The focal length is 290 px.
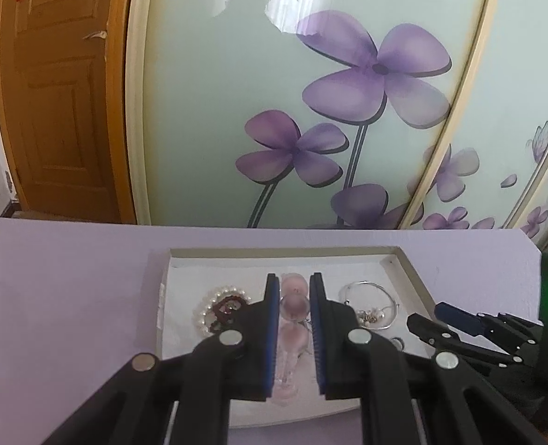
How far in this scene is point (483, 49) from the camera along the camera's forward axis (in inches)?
20.53

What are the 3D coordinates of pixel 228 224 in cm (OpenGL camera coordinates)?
(-13.1, -0.7, -81.2)

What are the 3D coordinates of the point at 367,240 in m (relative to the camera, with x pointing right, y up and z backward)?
(0.139, -0.027, -0.408)

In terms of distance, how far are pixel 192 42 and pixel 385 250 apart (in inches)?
20.71

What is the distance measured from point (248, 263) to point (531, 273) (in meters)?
0.560

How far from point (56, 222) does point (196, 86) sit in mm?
393

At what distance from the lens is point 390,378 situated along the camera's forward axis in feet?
0.190

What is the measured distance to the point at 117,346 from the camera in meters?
0.225

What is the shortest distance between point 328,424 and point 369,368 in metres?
0.197

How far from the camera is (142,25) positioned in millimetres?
422

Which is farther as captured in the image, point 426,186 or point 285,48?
point 426,186

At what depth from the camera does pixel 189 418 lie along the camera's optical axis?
48 mm

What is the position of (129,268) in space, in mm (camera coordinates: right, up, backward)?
(-168, -53, -299)

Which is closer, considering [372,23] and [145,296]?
[145,296]

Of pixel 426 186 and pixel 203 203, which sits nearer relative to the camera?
pixel 203 203

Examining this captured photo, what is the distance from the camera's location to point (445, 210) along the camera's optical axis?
0.987 meters

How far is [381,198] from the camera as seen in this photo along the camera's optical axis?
83.6cm

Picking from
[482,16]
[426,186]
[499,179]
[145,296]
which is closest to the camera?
[145,296]

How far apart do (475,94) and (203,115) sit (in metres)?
0.784

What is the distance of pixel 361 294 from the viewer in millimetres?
322

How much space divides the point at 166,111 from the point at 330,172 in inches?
17.49

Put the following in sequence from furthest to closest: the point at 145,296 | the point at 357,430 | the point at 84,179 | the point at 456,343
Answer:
the point at 84,179
the point at 145,296
the point at 357,430
the point at 456,343

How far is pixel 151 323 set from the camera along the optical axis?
0.254m
